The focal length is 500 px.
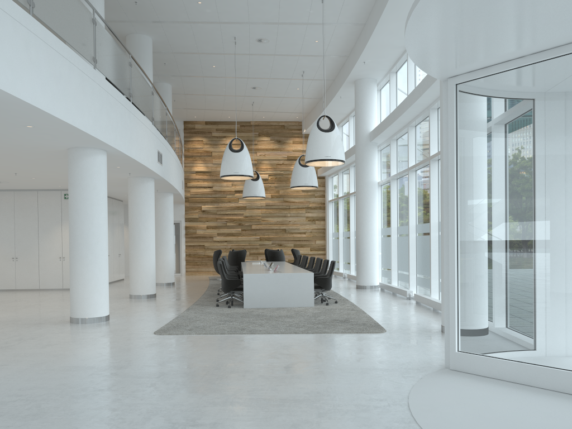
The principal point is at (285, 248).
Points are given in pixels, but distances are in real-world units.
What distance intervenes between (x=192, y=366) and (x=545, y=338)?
364 centimetres

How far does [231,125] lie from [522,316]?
1843 cm

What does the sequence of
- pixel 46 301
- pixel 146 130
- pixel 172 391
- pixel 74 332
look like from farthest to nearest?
pixel 46 301
pixel 146 130
pixel 74 332
pixel 172 391

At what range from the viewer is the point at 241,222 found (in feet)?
71.0

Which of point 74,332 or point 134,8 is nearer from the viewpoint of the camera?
point 74,332

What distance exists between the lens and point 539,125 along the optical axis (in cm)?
462

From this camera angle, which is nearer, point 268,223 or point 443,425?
point 443,425

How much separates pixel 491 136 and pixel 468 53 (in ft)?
2.83

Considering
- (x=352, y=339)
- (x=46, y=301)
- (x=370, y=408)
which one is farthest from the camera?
(x=46, y=301)

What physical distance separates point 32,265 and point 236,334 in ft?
34.0

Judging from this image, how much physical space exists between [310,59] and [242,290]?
760cm

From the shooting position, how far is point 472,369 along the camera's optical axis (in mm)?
5130

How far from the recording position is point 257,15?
38.0 ft

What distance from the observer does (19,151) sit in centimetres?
897

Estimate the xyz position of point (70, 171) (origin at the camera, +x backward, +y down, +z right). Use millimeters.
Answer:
(-8739, -1359, -3799)

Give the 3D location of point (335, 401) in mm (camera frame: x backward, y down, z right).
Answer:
(-4309, 1332, 435)

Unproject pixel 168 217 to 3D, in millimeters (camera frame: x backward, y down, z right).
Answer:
(-16421, -1054, -3879)

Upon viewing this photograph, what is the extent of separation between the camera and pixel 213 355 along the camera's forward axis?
20.2ft

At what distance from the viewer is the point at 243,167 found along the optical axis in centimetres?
1260

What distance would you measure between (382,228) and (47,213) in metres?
10.3

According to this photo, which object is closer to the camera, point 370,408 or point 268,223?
point 370,408

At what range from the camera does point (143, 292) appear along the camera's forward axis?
12.6 metres

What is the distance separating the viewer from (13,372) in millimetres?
5411
